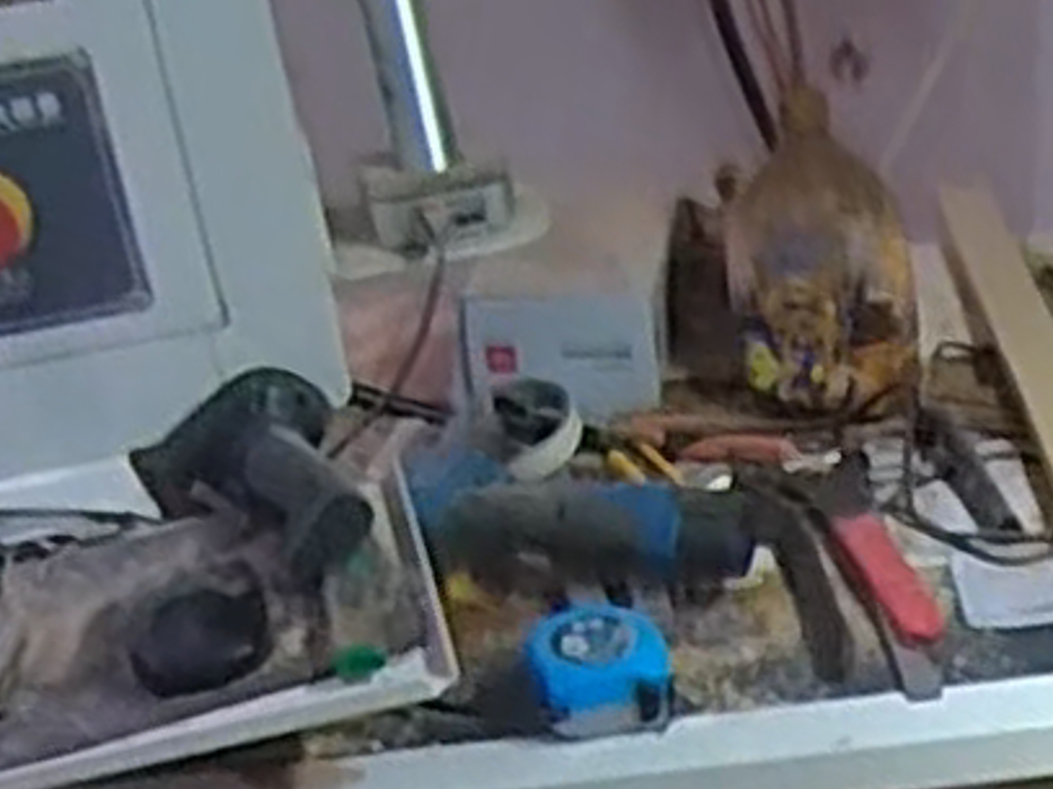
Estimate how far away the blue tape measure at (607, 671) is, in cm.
88.9
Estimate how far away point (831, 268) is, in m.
1.099
